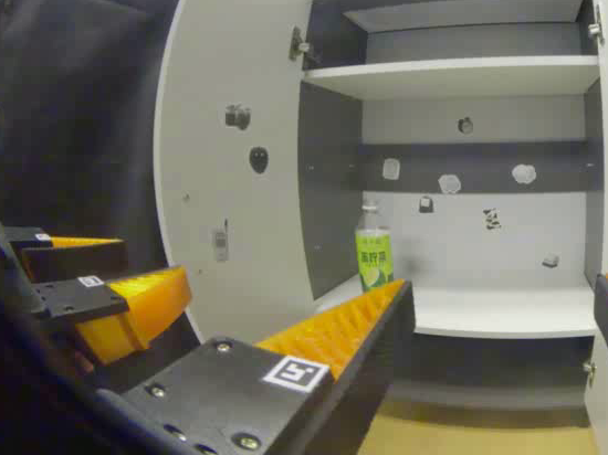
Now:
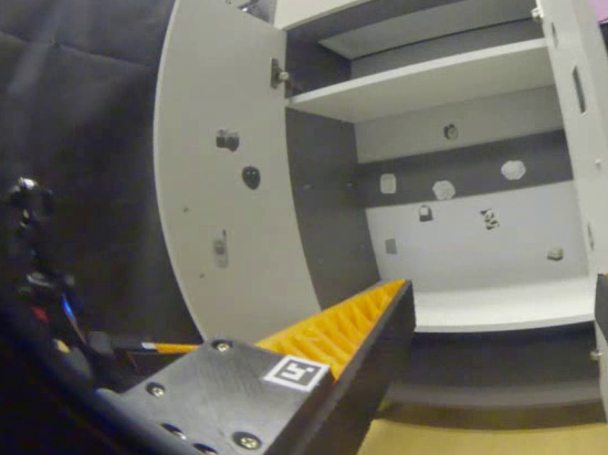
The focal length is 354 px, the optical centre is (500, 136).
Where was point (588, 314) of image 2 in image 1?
[586, 325]
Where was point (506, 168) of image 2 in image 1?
[517, 171]
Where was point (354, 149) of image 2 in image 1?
[359, 128]
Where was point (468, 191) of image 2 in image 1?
[474, 188]
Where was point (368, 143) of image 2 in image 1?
[375, 123]
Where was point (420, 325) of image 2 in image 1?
[419, 326]
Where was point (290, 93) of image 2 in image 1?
[307, 66]
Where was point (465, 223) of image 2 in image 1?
[466, 220]
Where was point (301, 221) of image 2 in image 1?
[302, 207]
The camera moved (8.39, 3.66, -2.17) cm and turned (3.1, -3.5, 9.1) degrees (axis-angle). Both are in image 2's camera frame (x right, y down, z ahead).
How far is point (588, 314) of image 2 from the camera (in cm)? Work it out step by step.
Match in image 1: (586, 325)
Lens distortion: too large to triangulate
Estimated depth ≈ 47.4 cm
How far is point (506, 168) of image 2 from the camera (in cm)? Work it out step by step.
Match in image 1: (517, 171)
Lens distortion: small
Without the rotation = (517, 171) rotated by (-3.1, 3.5, -9.1) degrees = (546, 186)
Parallax in x = 546 - 506 = 40 px
Pixels from centre = 546 - 500 = 46 px
Depth = (focal length * move right - pixels from centre * move ahead) / parallax = (354 * 8.39 - 46 * (-2.17)) / 40 = (2970.06 - (-99.82)) / 40 = 3069.88 / 40 = 76.7 cm
